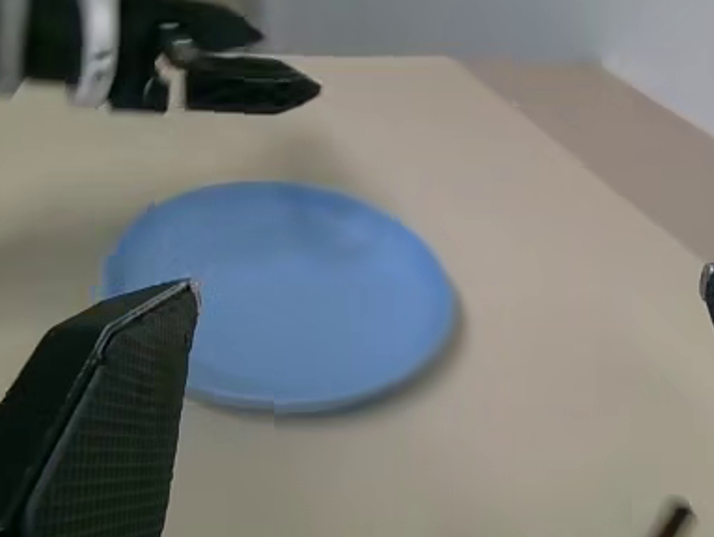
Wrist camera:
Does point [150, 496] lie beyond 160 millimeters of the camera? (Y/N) N.
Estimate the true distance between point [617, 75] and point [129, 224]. Around 610 millimeters.
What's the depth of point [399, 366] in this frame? Around 374 millimeters.
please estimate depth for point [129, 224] Around 451 millimeters.
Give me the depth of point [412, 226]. Around 503 millimeters.
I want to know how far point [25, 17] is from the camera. Around 321 millimeters.
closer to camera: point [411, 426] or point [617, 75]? Point [411, 426].
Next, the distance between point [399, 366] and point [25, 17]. Around 236 millimeters.
